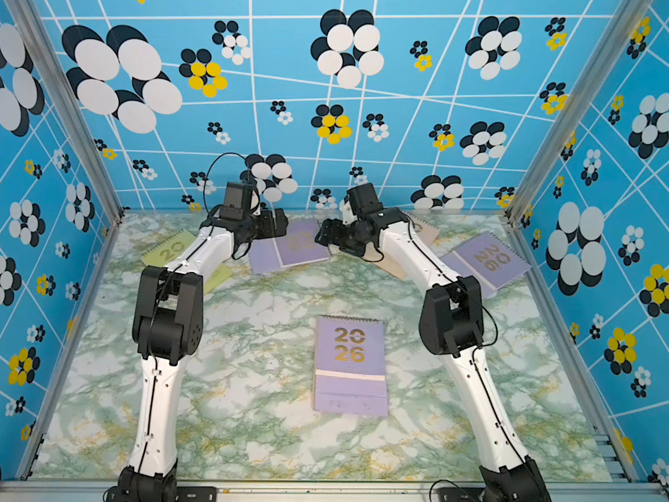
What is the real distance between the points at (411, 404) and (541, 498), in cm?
27.0
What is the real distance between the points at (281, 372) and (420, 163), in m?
0.67
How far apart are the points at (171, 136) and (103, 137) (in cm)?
17.5
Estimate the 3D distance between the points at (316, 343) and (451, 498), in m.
0.39
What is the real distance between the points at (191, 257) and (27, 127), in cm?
50.9
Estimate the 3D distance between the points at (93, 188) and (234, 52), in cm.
54.7
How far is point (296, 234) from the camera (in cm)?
116.1
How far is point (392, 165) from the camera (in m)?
1.15
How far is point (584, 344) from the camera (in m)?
0.98
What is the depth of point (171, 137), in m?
1.08
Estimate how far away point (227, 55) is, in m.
0.92
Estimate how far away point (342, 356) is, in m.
0.92
